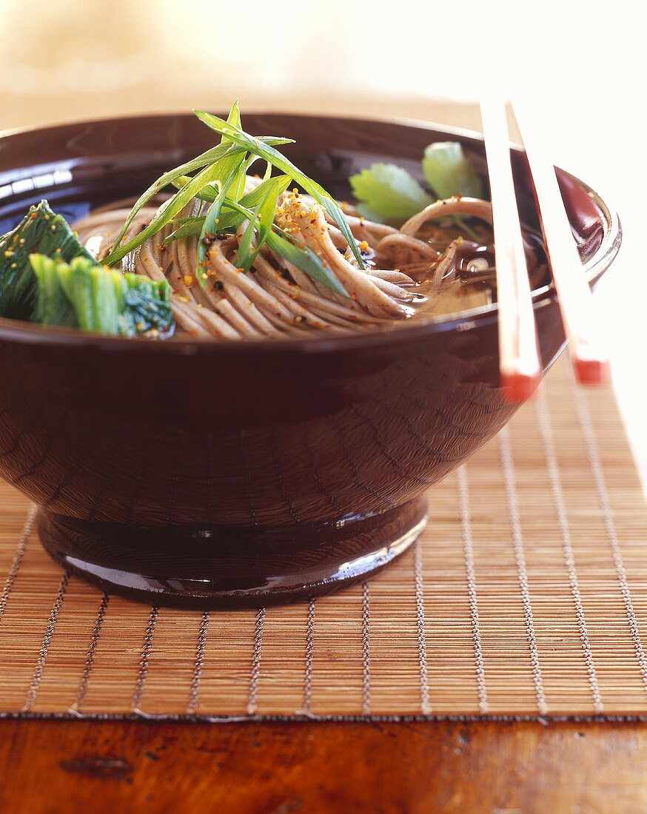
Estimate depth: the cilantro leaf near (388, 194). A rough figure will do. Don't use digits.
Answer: twenty inches
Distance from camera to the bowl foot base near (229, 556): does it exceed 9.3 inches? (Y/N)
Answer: Y
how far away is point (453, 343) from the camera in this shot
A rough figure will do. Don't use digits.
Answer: fourteen inches
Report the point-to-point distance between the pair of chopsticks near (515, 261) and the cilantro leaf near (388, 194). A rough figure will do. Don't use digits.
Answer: five inches
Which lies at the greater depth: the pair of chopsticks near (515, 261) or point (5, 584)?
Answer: point (5, 584)
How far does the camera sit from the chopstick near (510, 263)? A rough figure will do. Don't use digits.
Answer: fifteen inches
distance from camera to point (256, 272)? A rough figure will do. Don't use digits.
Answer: sixteen inches
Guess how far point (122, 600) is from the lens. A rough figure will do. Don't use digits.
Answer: sixteen inches
